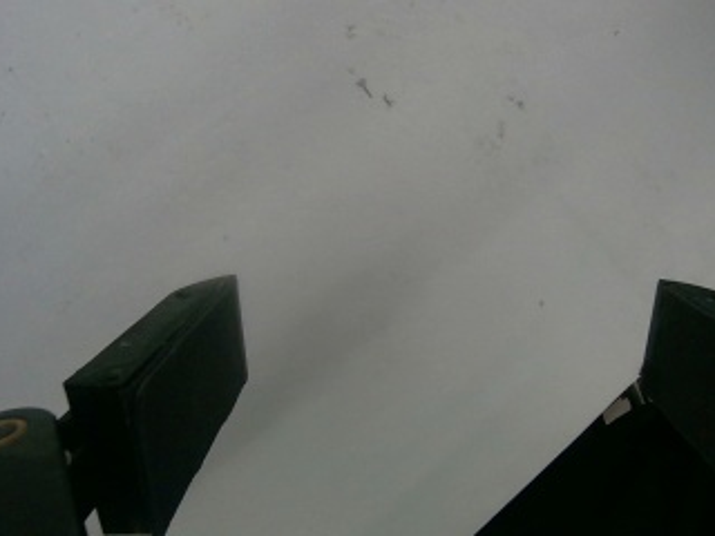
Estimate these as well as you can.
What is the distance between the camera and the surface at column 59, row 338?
approximately 172 millimetres
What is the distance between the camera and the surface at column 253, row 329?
approximately 179 millimetres
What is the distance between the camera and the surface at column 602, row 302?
approximately 193 millimetres
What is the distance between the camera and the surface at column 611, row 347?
approximately 195 millimetres
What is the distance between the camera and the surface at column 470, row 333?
approximately 188 millimetres
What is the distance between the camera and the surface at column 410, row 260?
approximately 184 millimetres
